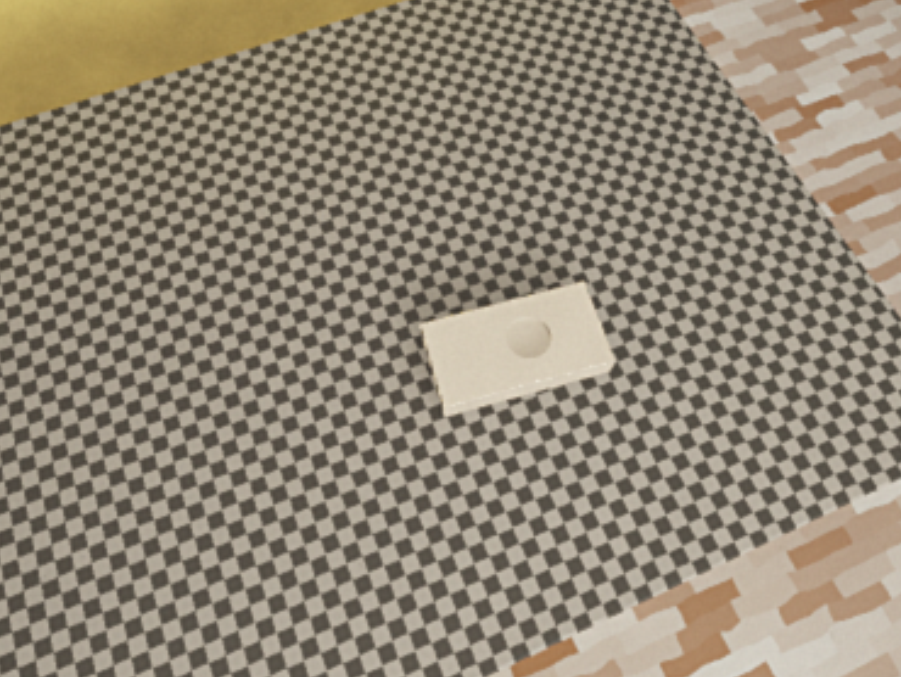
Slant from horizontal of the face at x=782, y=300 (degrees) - 0°
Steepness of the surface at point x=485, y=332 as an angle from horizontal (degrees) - 0°
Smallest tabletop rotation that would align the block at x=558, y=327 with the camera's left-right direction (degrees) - 16°
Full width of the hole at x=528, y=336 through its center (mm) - 30 mm
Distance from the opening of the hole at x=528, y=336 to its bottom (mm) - 6 mm
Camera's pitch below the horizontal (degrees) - 68°
